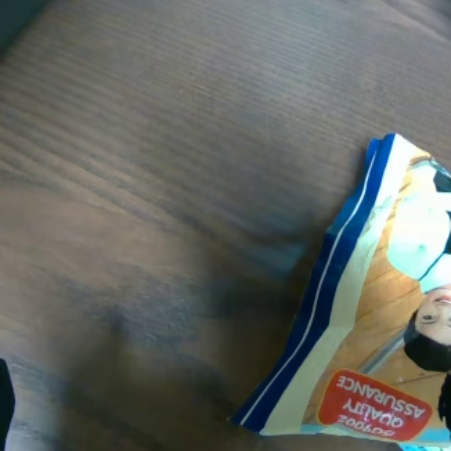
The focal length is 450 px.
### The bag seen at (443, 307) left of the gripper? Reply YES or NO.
NO

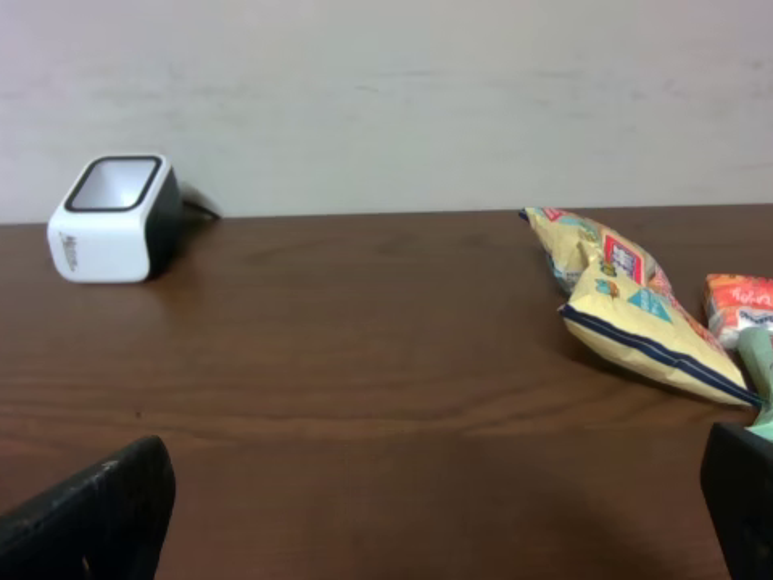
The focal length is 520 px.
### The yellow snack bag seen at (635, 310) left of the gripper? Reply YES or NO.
NO

